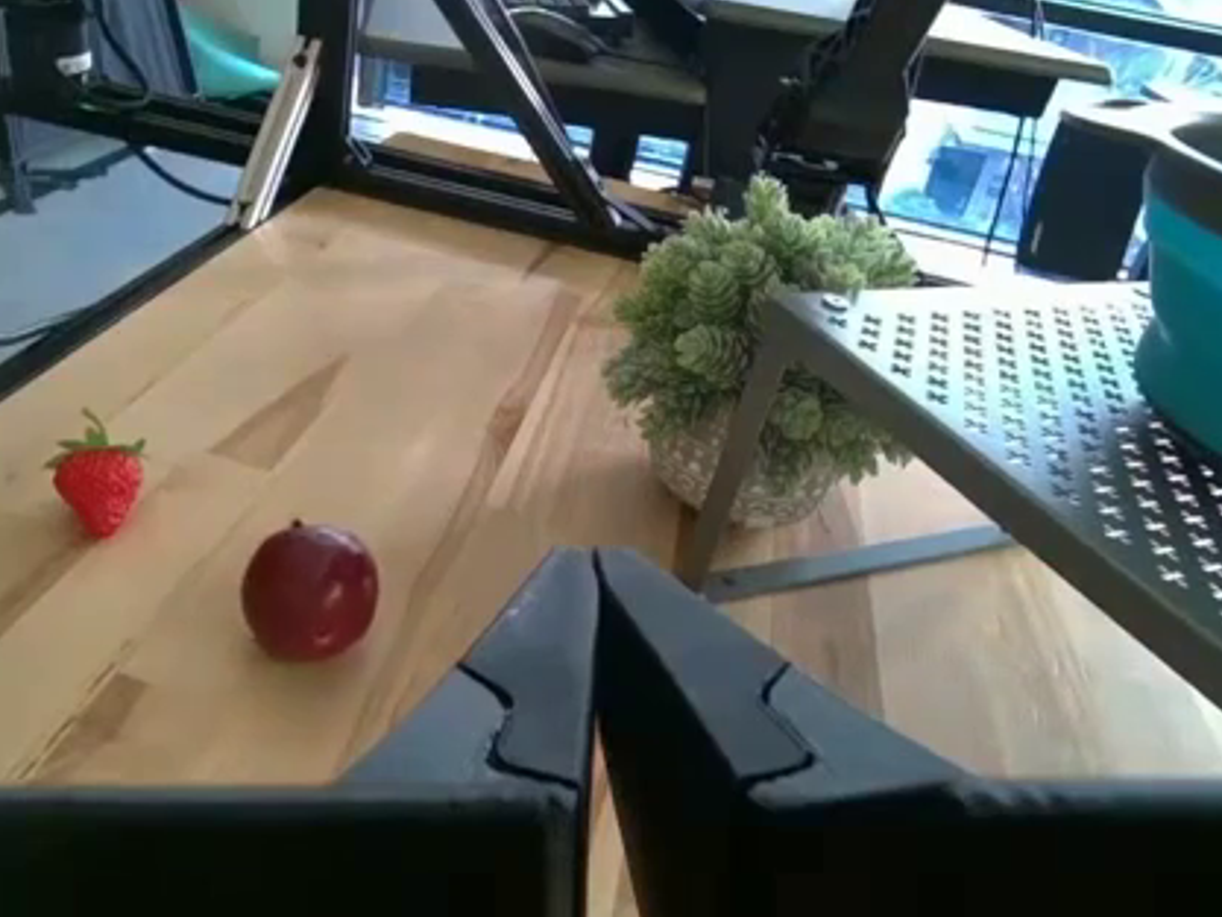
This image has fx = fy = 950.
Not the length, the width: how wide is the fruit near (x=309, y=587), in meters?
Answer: about 0.044 m
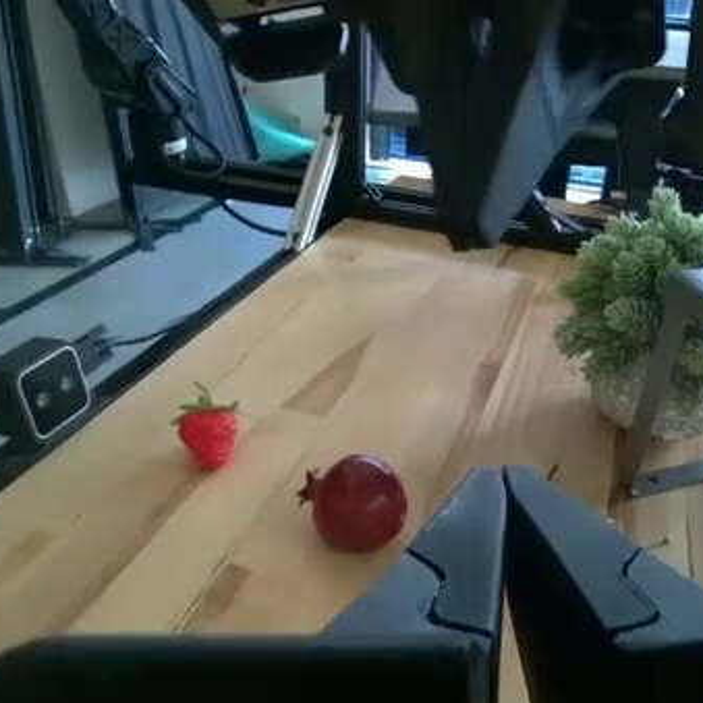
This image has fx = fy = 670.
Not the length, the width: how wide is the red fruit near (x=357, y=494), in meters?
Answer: about 0.044 m
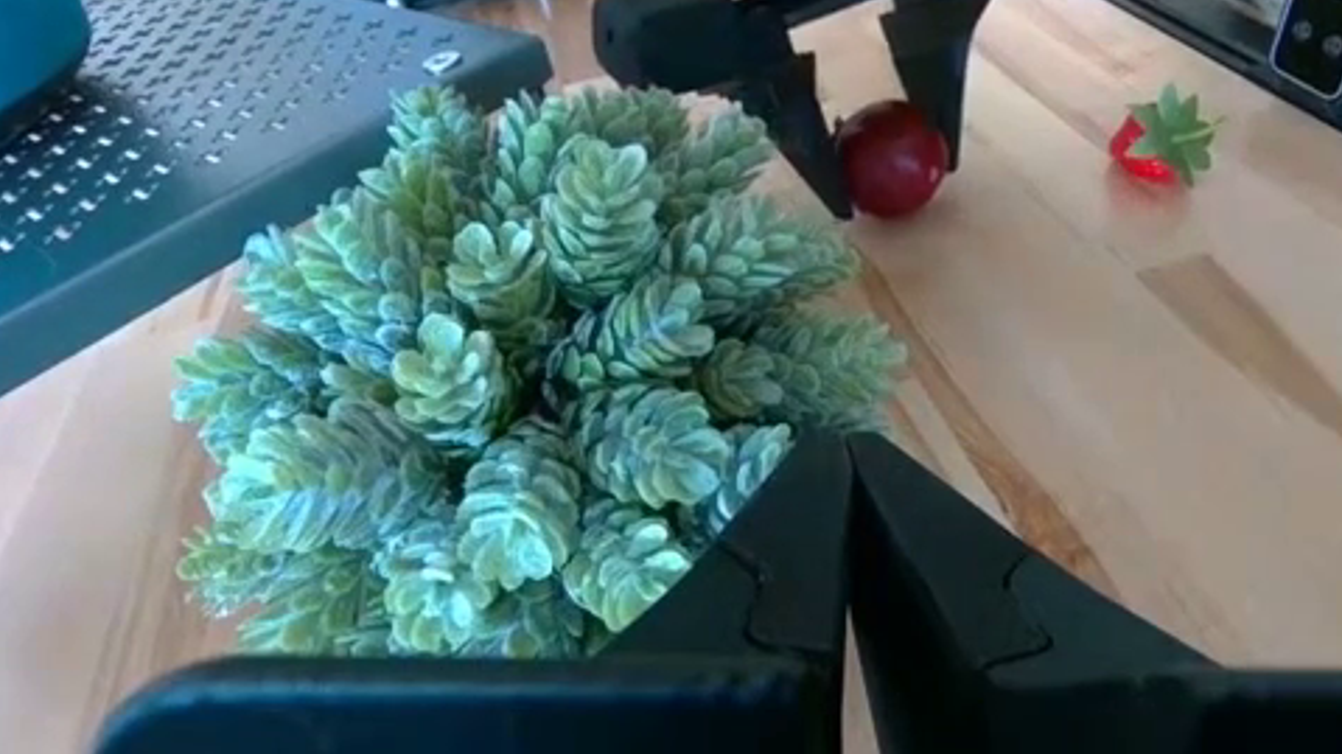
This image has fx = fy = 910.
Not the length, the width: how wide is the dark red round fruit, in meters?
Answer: about 0.045 m
